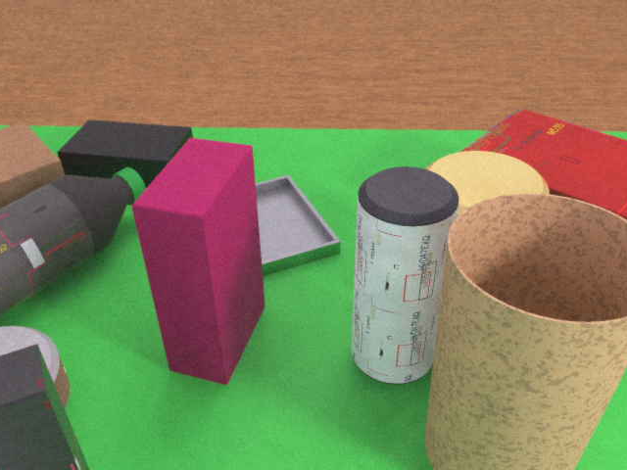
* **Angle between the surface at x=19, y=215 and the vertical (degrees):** 77
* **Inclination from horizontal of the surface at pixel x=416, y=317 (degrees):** 90
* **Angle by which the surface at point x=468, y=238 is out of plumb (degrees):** 1
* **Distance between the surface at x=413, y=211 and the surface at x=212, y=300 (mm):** 124
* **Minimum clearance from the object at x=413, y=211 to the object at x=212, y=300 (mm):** 70
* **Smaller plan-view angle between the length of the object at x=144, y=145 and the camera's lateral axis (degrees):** 11
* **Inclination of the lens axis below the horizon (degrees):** 38
